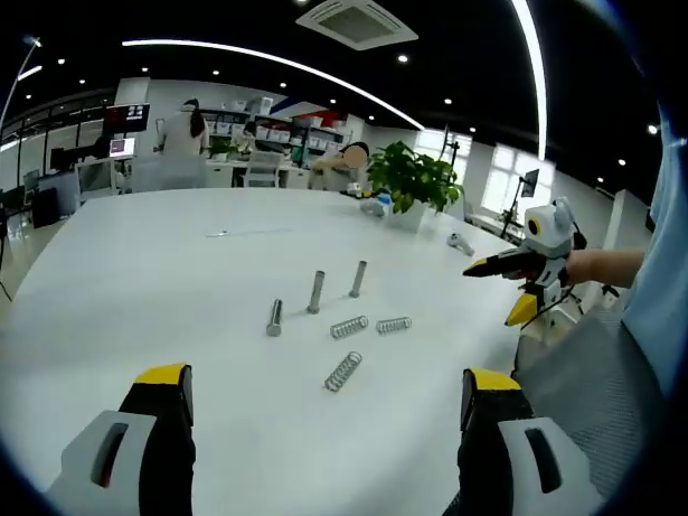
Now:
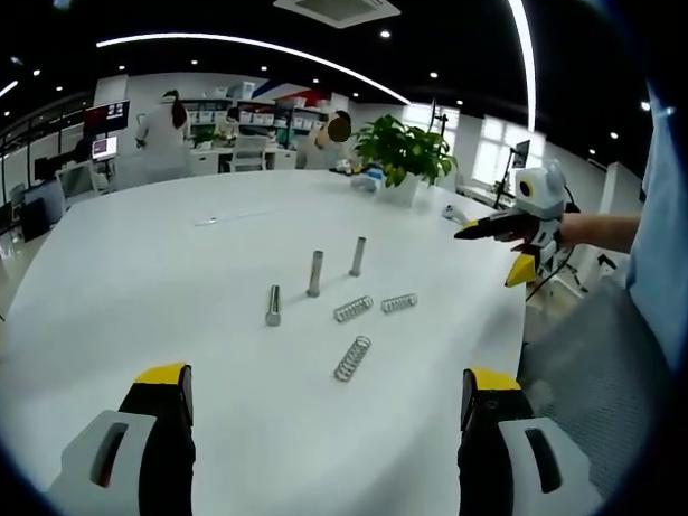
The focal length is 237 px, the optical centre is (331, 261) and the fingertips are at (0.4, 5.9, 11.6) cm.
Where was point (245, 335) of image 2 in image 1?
[245, 342]
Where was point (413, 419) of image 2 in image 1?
[405, 435]
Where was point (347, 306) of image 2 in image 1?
[343, 324]
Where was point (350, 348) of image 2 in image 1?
[342, 362]
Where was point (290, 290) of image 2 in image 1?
[292, 306]
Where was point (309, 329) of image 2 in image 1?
[306, 343]
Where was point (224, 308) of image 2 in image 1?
[228, 315]
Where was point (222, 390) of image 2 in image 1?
[220, 389]
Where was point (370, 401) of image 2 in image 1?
[358, 412]
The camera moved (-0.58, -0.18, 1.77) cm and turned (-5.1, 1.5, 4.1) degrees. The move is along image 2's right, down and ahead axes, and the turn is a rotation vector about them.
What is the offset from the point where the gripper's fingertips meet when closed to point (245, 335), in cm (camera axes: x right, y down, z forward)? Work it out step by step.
In image 1: (245, 342)
Lens distortion: small
With the camera's turn undone = (245, 342) rotated by (5.1, -1.5, -4.1) degrees = (246, 326)
Shift in y = 326 - 335 = -9 px, too small to triangulate
Estimated depth ≈ 21.7 cm
Right of the camera ≈ -8.6 cm
Down from the camera ≈ 7.3 cm
Offset = (right, down, depth) - fingertips = (-8.6, 7.3, 21.7) - (0.4, 5.9, 11.6) = (-9.0, 1.4, 10.1) cm
Would the fingertips close on that exact spot? no
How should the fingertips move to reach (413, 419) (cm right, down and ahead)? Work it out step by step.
In image 1: (405, 435)
Lens distortion: too large to triangulate
Estimated depth ≈ 15.7 cm
Right of the camera ≈ 6.8 cm
Down from the camera ≈ 13.1 cm
Offset = (right, down, depth) - fingertips = (6.8, 13.1, 15.7) - (0.4, 5.9, 11.6) = (6.4, 7.2, 4.1) cm
Would the fingertips close on that exact spot? no
